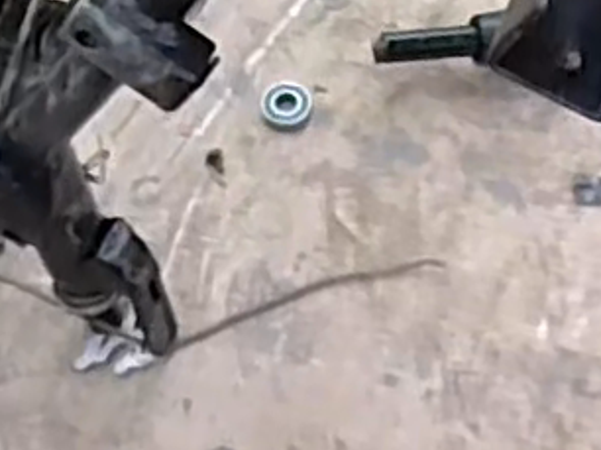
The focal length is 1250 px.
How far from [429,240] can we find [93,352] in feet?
0.737

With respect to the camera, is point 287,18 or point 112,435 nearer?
point 112,435

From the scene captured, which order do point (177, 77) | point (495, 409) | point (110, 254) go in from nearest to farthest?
point (177, 77), point (110, 254), point (495, 409)

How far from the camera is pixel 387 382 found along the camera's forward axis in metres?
0.775

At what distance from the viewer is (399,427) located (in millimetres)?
761

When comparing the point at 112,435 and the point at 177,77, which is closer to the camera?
the point at 177,77

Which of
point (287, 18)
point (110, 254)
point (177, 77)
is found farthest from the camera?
point (287, 18)

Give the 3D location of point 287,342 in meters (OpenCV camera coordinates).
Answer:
(-0.008, 0.073, 0.789)

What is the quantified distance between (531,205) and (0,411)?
36.1 cm

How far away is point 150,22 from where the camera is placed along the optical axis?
31.6 centimetres

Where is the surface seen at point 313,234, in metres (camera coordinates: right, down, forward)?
(0.008, 0.006, 0.817)

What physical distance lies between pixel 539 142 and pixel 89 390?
1.115ft

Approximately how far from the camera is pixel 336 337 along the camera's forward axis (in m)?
0.790

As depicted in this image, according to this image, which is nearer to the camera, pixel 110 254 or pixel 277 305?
pixel 110 254

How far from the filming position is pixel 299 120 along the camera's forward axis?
0.849 m

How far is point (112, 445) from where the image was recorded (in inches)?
29.99

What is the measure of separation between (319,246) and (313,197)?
0.116 ft

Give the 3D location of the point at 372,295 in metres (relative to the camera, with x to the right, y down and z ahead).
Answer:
(0.046, 0.044, 0.802)

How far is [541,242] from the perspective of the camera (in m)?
0.816

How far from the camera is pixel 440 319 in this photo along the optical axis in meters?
0.790

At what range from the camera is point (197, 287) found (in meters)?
0.799

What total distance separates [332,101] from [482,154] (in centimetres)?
10.9
